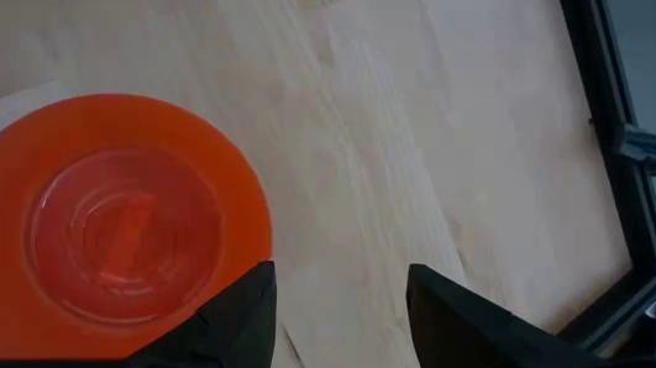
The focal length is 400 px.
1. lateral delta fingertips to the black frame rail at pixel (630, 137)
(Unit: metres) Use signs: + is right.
0.248
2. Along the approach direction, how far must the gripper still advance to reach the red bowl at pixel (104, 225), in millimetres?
83
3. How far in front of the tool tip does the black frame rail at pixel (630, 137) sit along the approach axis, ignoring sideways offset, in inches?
8.5
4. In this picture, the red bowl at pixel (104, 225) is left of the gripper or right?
left
